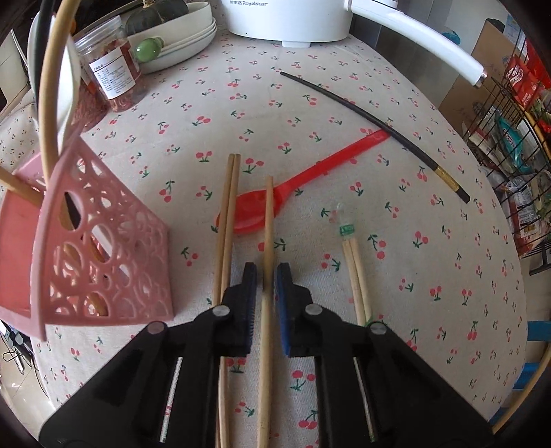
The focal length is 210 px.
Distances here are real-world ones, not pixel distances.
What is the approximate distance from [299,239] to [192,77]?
23.1 centimetres

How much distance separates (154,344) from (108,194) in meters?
0.065

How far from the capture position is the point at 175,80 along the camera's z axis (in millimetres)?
209

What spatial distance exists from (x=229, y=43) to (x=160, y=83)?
0.132 m

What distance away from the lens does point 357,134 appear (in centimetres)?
17.0

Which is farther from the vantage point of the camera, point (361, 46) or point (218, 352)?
point (361, 46)

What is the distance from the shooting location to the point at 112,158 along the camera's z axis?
0.165 m

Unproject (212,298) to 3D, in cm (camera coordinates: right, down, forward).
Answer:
(-3.2, 4.9, 11.8)

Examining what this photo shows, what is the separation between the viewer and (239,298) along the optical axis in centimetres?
8.8

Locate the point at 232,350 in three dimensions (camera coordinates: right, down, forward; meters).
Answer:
(-0.012, 0.048, 0.065)

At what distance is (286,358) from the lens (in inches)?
4.14

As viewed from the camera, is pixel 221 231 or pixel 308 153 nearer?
pixel 221 231

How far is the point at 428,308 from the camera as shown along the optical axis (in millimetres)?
109

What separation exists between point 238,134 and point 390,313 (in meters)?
0.180

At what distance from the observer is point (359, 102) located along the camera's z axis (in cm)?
18.8

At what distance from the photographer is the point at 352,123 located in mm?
175

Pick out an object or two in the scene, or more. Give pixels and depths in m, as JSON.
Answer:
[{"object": "pink lattice utensil holder", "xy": [103, 248], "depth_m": 0.066}, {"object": "black chopstick", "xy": [375, 121], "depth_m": 0.171}, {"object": "red plastic spoon", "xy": [296, 186], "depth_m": 0.147}, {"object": "single bamboo chopstick", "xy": [268, 241], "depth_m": 0.130}]

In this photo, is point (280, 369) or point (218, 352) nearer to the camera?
point (218, 352)
